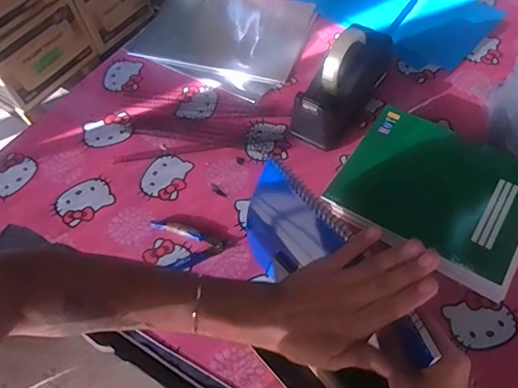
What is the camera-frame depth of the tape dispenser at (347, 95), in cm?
72.4
